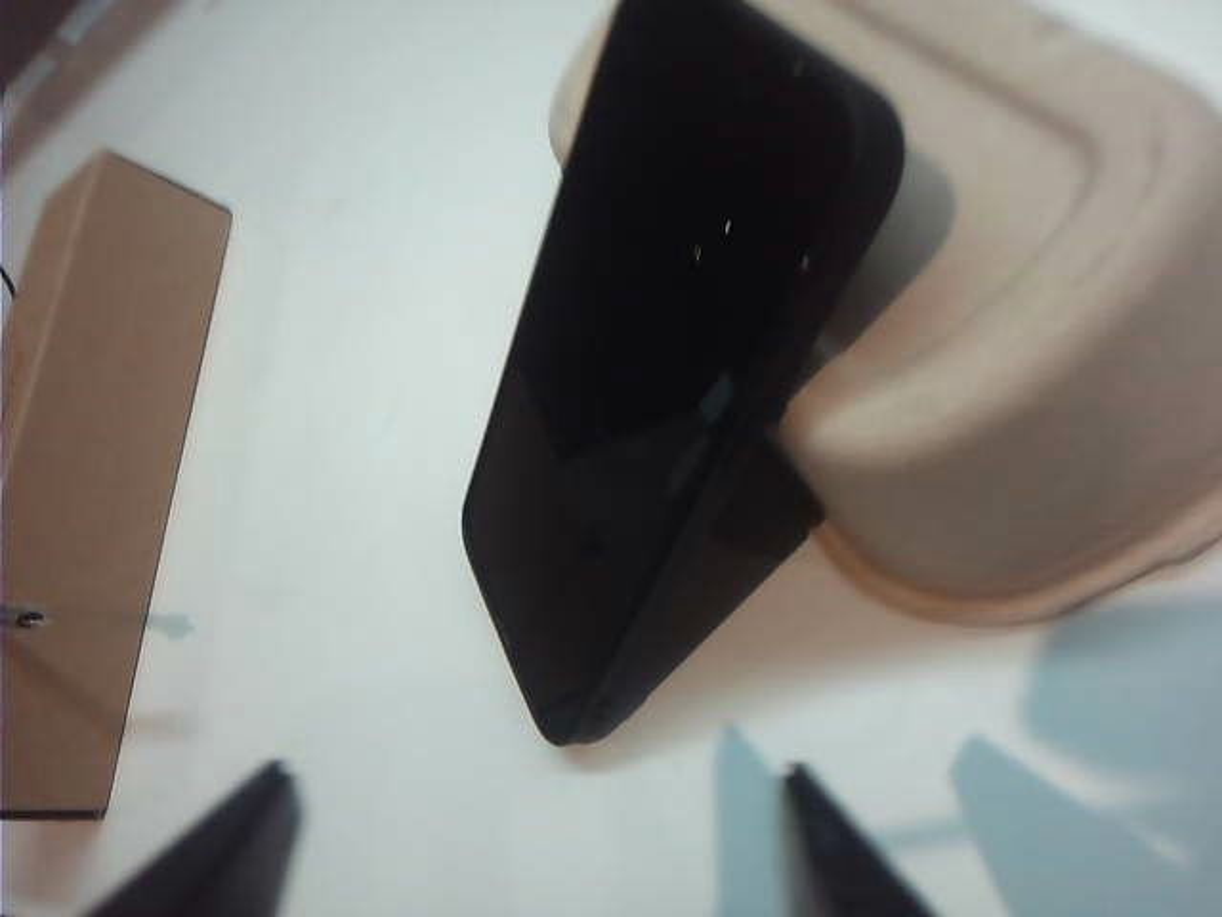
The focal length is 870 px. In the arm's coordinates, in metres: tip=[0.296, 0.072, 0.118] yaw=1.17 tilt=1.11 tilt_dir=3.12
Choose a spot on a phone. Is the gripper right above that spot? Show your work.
Phone: at (671, 362)
Going straight down, the gripper lands at: (882, 825)
Offset right in the picture ~ -0.007 m
Offset up in the picture ~ 0.075 m
Picture right, in the arm's axes = (cos(yaw), sin(yaw)) = (cos(1.17), sin(1.17)) = (0.390, 0.921)
Picture up, in the arm's axes = (-sin(yaw), cos(yaw)) = (-0.921, 0.390)
Move = offset right * picture right + offset up * picture up = -0.007 * (0.390, 0.921) + 0.075 * (-0.921, 0.390) = (-0.072, 0.023) m
Goal = tip + move = (0.296, 0.072) + (-0.072, 0.023) = (0.224, 0.095) m
Distance to move = sqrt((-0.072)**2 + 0.023**2) = 0.076 m
Lined up (within 0.02 m)? 0.076 >= 0.02, so no
